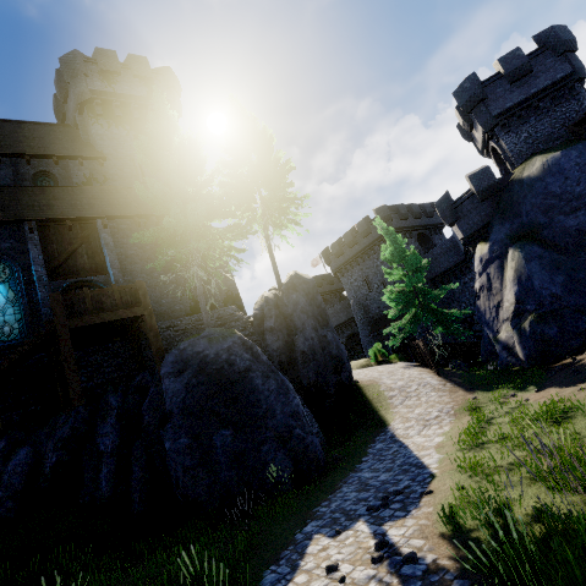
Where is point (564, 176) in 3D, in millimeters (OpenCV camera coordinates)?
(14265, -6133, 20875)

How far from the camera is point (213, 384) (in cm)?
1398

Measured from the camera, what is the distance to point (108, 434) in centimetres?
1400

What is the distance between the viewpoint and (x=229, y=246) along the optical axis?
1885 cm

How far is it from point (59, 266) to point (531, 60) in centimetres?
2958

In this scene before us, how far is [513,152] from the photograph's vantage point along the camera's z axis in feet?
82.4

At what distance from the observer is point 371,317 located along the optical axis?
4688 centimetres

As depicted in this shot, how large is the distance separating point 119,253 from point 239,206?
682 cm

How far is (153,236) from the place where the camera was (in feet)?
58.4

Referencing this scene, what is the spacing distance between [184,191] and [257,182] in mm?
5956

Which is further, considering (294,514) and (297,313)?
(297,313)

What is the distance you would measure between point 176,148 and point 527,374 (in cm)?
1850

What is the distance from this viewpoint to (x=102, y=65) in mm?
25398

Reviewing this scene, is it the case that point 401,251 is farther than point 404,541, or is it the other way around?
point 401,251

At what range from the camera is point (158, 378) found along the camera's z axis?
14.9 m

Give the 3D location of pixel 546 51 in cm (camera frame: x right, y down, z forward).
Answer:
(1562, -1490, 2418)

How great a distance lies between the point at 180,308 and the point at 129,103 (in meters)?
16.3

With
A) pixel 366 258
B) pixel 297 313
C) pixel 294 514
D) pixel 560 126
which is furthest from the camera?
pixel 366 258

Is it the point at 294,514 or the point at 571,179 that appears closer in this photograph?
the point at 294,514

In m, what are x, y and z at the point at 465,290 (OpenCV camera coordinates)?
(16.92, -0.28, 39.11)

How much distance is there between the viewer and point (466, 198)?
87.2 feet

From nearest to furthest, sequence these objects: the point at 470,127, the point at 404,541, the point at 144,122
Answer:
1. the point at 404,541
2. the point at 144,122
3. the point at 470,127

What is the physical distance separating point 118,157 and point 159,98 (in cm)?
675
